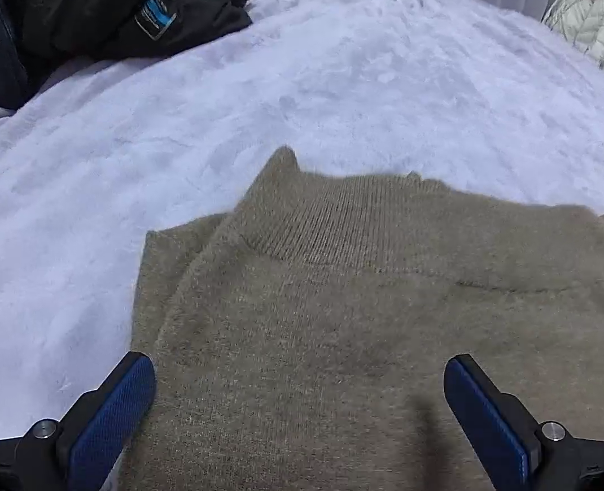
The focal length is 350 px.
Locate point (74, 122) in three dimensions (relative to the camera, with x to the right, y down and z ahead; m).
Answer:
(-0.206, -0.113, 0.254)

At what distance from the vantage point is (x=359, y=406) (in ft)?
0.396

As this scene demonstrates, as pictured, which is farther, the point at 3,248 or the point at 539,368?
the point at 3,248

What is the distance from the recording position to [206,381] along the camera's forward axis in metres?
0.121

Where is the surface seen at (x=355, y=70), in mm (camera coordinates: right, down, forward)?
(54, -174, 314)

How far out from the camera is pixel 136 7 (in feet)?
0.921

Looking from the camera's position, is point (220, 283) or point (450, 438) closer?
point (450, 438)

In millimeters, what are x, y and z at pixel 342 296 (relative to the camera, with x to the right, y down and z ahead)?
(18, 23, 154)

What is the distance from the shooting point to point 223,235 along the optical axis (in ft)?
0.554

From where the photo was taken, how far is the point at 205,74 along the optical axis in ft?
1.030

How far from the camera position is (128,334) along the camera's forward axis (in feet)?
0.460

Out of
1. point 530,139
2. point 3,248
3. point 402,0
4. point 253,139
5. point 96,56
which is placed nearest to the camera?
point 3,248

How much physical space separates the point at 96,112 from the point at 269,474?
31.6cm

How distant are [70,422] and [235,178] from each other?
173 mm

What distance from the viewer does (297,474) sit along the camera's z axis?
101mm

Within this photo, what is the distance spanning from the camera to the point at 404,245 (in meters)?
0.178

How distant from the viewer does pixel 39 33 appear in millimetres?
245

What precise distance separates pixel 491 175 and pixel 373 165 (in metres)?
0.097

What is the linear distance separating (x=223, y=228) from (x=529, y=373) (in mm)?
167

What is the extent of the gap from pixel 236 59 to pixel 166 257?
0.911 ft

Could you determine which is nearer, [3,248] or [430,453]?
[430,453]

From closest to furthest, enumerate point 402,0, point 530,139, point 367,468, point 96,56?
point 367,468
point 530,139
point 96,56
point 402,0

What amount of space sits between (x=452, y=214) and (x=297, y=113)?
14.2 cm
